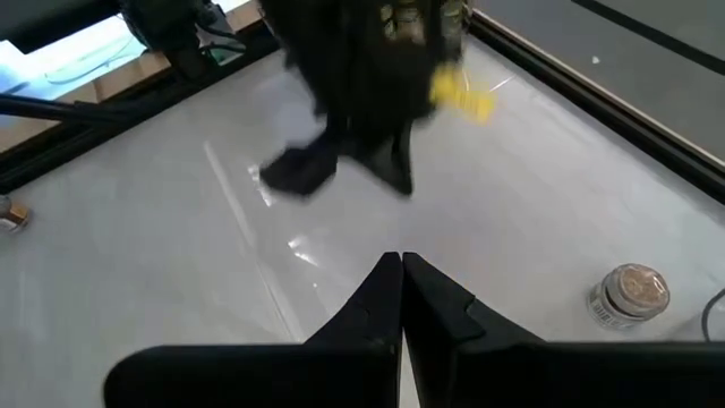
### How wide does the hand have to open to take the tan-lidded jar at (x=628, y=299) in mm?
41mm

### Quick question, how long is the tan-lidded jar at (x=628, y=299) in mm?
63mm

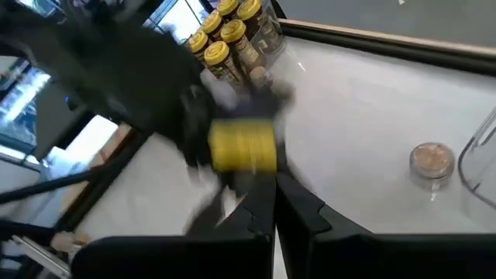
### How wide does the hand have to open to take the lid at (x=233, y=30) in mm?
47mm

